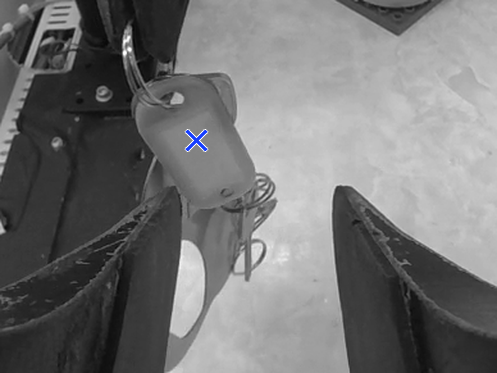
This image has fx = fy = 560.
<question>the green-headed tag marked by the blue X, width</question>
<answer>Somewhere near 2.1 centimeters.</answer>
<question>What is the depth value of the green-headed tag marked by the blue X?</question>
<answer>Close to 14.3 centimeters.</answer>
